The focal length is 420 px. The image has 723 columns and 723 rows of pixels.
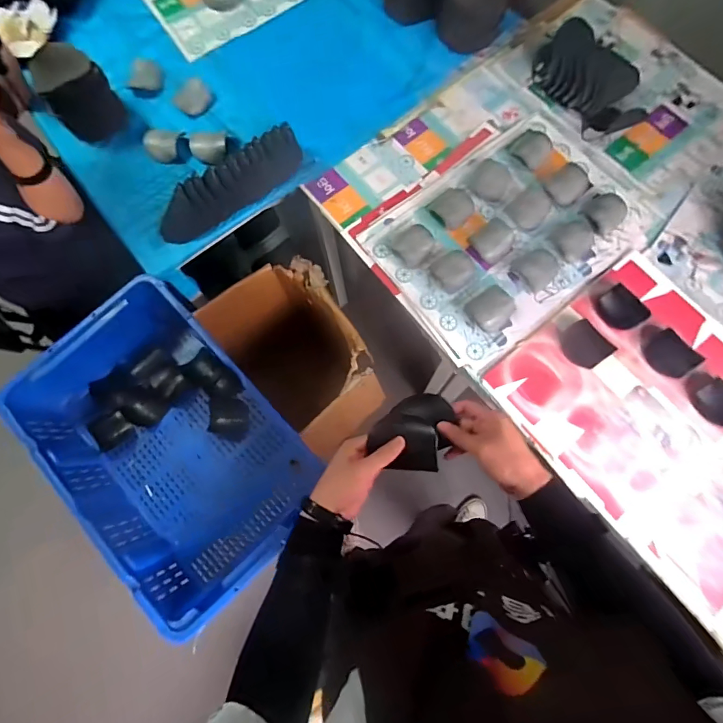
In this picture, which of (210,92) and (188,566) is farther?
(210,92)

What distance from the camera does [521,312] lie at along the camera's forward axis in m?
0.907

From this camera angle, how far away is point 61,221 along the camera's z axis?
3.158 ft

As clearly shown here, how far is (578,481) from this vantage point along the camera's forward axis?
0.821 m

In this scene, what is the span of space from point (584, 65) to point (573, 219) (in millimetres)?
381

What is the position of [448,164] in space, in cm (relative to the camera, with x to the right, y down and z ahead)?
(21.5, -48.7, 103.1)

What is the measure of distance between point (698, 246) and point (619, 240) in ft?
0.567

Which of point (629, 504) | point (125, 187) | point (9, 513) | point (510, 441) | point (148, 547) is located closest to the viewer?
point (510, 441)

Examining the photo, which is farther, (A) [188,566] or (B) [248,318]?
(B) [248,318]

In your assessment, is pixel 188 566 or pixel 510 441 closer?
pixel 510 441

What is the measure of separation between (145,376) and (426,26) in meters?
1.183

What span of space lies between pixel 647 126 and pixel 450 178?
50.3 centimetres

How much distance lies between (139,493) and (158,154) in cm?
80.9

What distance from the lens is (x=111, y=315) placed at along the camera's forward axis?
0.969 metres

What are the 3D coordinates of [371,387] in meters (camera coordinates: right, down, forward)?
(0.025, 0.066, 1.069)

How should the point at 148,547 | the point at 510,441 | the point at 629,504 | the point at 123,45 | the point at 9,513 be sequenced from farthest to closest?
the point at 9,513, the point at 123,45, the point at 148,547, the point at 629,504, the point at 510,441

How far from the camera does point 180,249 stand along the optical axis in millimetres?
1019

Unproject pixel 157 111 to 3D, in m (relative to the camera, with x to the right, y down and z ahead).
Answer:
(-0.541, -0.664, 1.108)

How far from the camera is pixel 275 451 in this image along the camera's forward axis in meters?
0.991

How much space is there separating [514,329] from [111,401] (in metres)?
0.981

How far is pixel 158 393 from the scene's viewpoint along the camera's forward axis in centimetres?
105.6

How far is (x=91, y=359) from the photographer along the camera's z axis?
3.292ft

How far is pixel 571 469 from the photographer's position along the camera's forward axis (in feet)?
2.699
